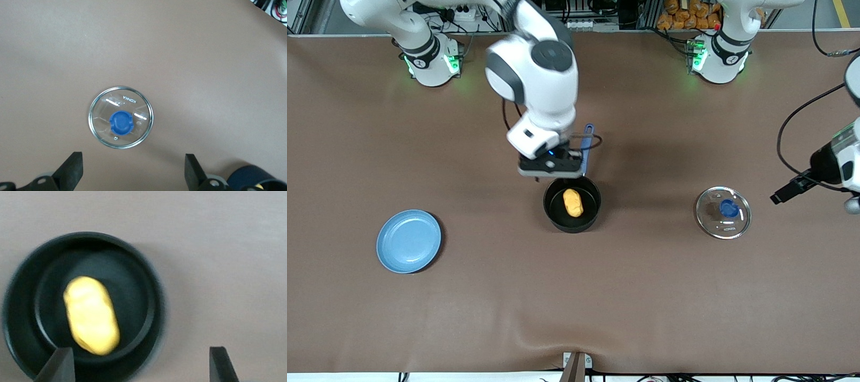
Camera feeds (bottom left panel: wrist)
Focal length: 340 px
The potato at x=91, y=314 is approximately 5.0 cm in width.
The physical length of the potato at x=91, y=314 comes to roughly 8.9 cm.
The z-distance from the camera to the pot at x=21, y=327 is 37.5 cm.
The estimated depth of the potato at x=91, y=314 from the camera is 37.1 cm.
